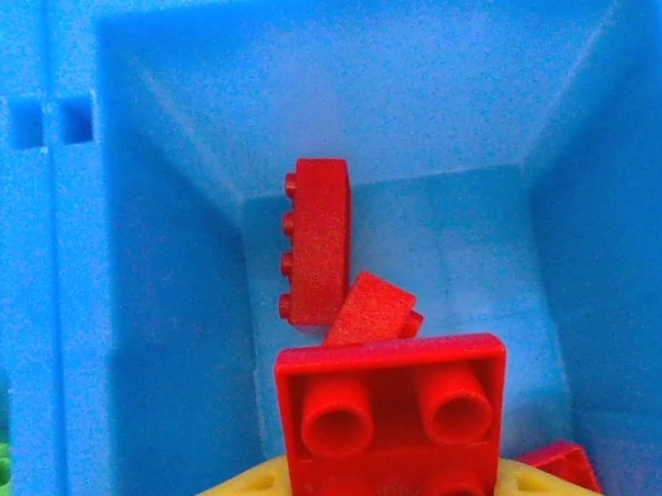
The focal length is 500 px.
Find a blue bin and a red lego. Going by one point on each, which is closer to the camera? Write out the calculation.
Blue bin: at (579, 169), depth ≈ 17.0 cm
Red lego: at (392, 421), depth ≈ 7.3 cm
Comparison: 7.3 < 17.0
Closer to the camera: red lego
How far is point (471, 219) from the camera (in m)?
0.219
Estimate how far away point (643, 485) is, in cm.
15.7
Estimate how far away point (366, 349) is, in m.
0.070
